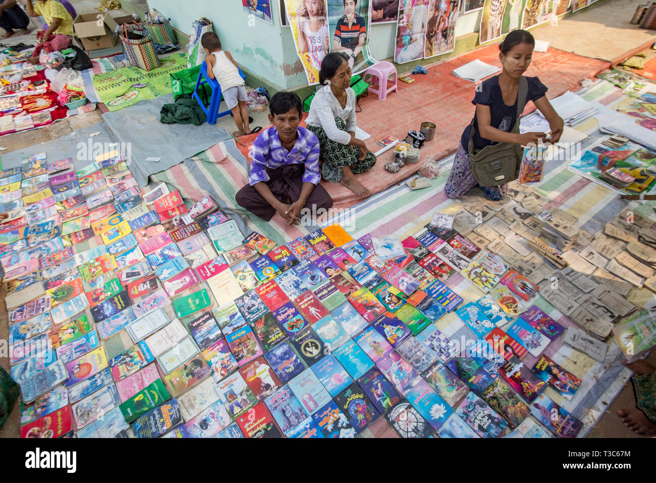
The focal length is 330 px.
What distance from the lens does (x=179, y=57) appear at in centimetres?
593

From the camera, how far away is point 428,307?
2.29m

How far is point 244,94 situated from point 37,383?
3.36m

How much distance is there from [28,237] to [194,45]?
3.39 metres

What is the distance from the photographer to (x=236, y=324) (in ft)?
7.34

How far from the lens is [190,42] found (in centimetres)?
475

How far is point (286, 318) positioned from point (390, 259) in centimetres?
93

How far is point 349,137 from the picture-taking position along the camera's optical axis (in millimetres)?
2936

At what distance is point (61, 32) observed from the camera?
5.71 m

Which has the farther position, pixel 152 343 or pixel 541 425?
pixel 152 343

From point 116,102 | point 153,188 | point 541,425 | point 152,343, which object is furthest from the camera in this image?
point 116,102

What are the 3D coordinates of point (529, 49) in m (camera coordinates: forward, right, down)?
(2.20, 1.35, -1.28)

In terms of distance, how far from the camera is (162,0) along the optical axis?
602cm

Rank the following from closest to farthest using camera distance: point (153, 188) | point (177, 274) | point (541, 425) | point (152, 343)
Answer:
point (541, 425) < point (152, 343) < point (177, 274) < point (153, 188)

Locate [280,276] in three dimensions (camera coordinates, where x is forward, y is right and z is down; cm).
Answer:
(252, -36, 27)

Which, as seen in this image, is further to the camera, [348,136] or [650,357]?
[348,136]

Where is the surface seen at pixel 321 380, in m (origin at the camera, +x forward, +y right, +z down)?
(1.98, -0.04, 0.83)

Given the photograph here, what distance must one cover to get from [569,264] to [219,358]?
261 cm

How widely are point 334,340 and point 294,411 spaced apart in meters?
0.49

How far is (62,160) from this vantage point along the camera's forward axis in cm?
363

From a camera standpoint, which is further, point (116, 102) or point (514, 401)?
point (116, 102)

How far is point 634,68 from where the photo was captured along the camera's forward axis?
5004mm

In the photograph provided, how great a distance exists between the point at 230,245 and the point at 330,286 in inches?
36.7
